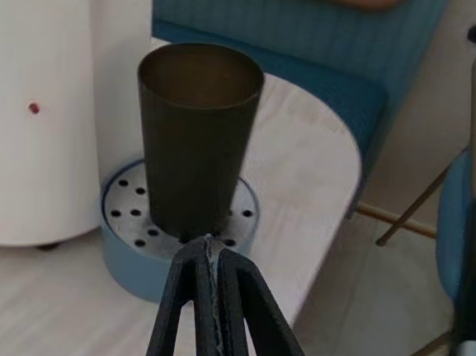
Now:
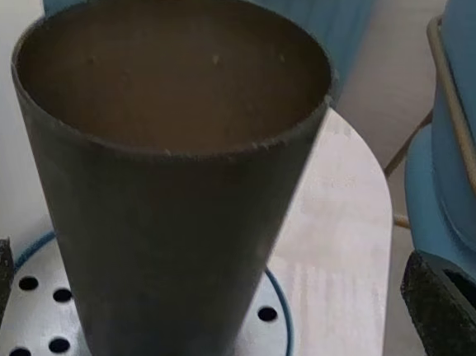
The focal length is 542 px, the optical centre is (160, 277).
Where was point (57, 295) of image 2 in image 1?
[138, 190]
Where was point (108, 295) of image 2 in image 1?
[163, 173]
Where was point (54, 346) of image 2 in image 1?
[133, 212]
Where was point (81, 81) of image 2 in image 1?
[164, 79]
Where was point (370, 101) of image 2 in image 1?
[422, 123]
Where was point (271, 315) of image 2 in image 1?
[249, 214]
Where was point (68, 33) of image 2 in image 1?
[161, 58]
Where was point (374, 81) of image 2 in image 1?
[426, 106]
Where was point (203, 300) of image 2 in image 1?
[204, 180]
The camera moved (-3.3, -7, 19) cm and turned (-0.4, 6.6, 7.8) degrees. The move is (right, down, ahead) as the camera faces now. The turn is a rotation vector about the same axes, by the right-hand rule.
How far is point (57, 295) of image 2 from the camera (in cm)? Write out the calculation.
In image 1: (138, 190)
Lens distortion: small
Without the rotation = (138, 190) rotated by (0.4, -6.6, -7.8) degrees = (63, 193)
Disparity in y = 193 - 295 = -102 px
Pixels from centre = 193 - 277 = -84 px
Depth = (focal length · move down - pixels from centre · move ahead) / disparity = (542 · (-7) - (-84) · 19) / (-102) = (-3794 - (-1596)) / (-102) = -2198 / (-102) = 21.5 cm
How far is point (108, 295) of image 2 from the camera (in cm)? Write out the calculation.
In image 1: (163, 173)
Lens distortion: small
Without the rotation = (163, 173) rotated by (0.4, -6.6, -7.8) degrees = (86, 173)
Disparity in y = 173 - 295 = -122 px
Pixels from centre = 173 - 277 = -104 px
Depth = (focal length · move down - pixels from centre · move ahead) / disparity = (542 · (-7) - (-104) · 19) / (-122) = (-3794 - (-1976)) / (-122) = -1818 / (-122) = 14.9 cm
